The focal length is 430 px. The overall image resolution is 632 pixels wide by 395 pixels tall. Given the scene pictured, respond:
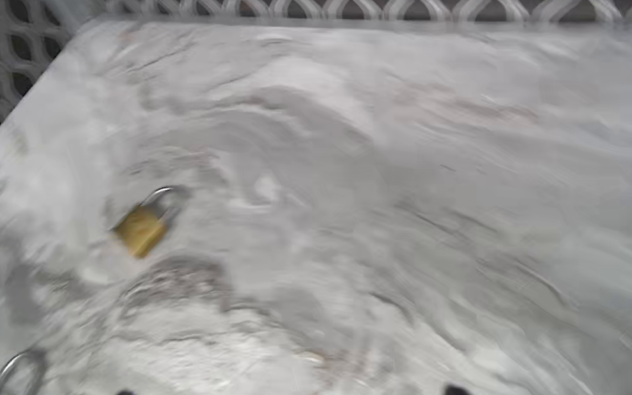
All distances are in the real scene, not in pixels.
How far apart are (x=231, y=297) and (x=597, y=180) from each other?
1.014 feet

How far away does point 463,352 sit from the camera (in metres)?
0.313

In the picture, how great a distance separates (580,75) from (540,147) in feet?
0.274

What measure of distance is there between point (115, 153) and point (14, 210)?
13.9 cm

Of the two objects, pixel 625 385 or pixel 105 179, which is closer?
pixel 625 385

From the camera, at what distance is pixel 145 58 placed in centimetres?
59.2

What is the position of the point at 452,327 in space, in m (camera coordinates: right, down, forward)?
(0.097, 0.086, 0.322)

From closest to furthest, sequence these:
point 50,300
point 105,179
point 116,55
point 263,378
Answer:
point 263,378 < point 50,300 < point 105,179 < point 116,55

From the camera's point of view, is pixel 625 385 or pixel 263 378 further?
pixel 263 378

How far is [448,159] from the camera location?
1.281ft

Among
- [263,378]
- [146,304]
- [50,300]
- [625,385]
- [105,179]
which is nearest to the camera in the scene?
[625,385]

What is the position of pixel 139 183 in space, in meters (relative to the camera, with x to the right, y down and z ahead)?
(-0.200, -0.016, 0.472)

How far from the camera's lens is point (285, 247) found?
0.388 m

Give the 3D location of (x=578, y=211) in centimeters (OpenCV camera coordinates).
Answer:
(19.8, 0.9, 34.1)

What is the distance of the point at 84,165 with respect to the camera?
1.680 ft

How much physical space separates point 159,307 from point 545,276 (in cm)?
31.6

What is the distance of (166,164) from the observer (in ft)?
1.562

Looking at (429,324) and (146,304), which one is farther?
(146,304)

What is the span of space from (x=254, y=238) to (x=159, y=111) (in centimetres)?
23.3

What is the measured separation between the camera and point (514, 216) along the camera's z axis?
35.1 cm

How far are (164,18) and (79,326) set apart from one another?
45.8cm

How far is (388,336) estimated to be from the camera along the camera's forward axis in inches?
13.01

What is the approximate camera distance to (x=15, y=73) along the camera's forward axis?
2.208 ft
